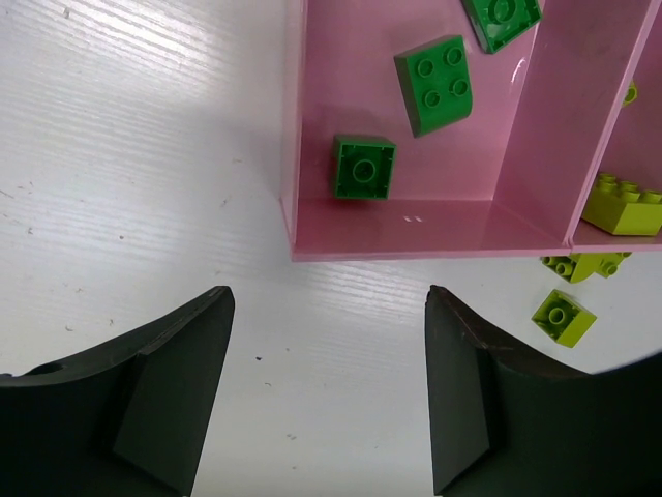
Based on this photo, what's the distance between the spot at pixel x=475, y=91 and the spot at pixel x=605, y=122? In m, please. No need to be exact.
0.07
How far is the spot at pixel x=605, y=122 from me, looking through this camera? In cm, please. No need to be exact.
19
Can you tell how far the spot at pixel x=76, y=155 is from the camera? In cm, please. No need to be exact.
22
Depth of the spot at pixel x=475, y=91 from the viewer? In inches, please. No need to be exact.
9
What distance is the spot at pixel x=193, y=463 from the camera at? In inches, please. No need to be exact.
4
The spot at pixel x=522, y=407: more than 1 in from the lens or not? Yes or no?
yes
